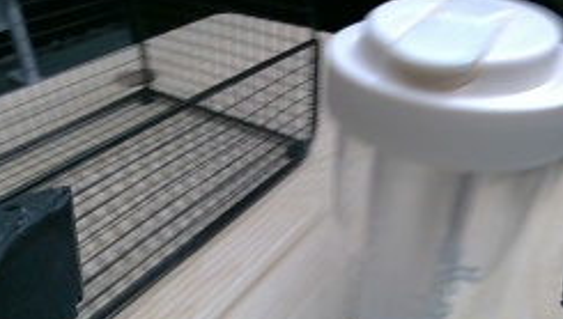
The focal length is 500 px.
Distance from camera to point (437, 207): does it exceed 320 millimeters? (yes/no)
No
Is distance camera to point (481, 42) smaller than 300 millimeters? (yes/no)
Yes
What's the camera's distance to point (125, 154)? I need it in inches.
Roughly 16.7 inches
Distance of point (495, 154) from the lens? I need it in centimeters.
Roughly 13.7 centimeters
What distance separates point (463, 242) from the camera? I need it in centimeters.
Roughly 17.1 centimeters
